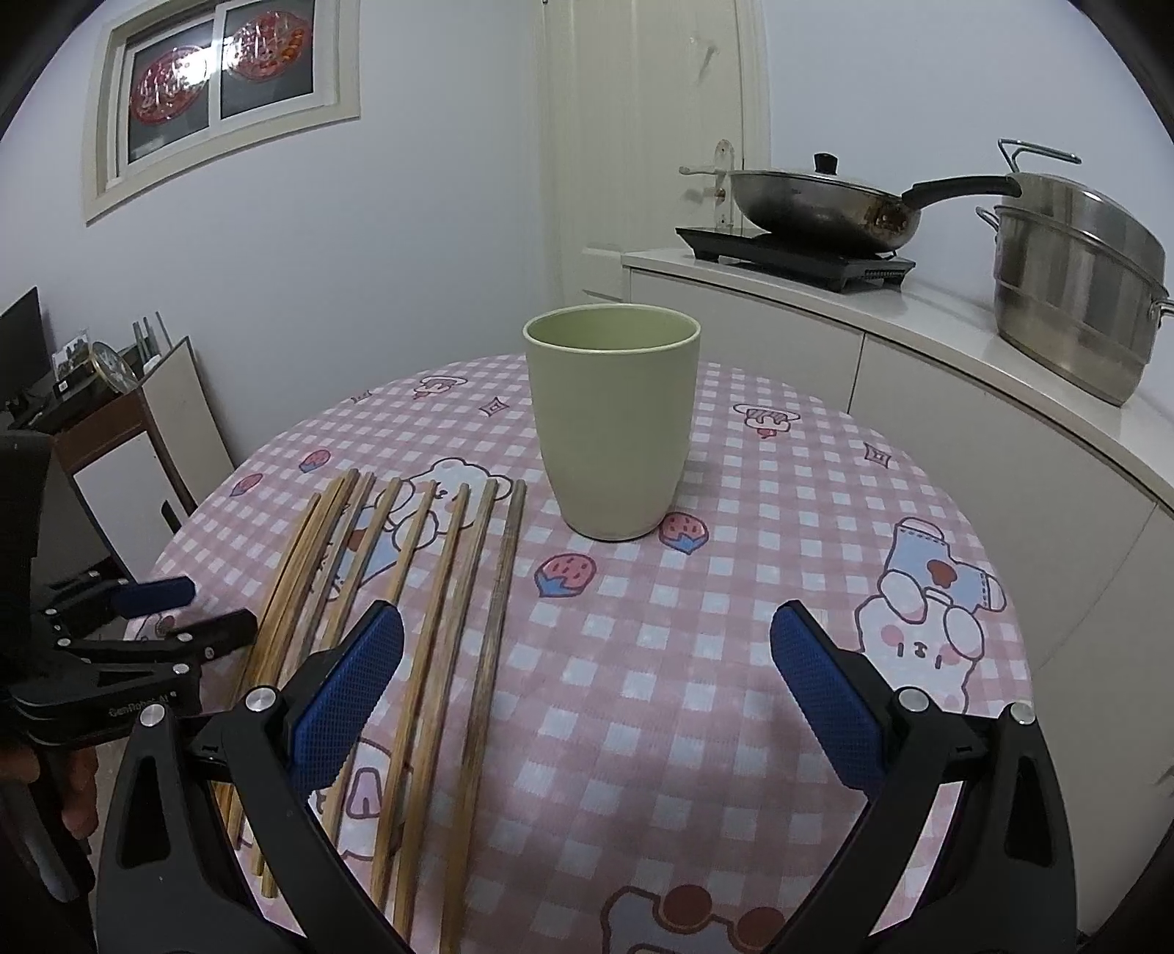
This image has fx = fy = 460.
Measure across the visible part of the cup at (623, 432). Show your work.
Physical span ≈ 11.9 cm
Edge pixels: (608, 304), (636, 537)
Span in pixels = sqrt((636 - 608)^2 + (537 - 304)^2) = 235 px
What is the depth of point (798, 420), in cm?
32.3
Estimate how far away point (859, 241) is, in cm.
47.6
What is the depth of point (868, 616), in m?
0.172
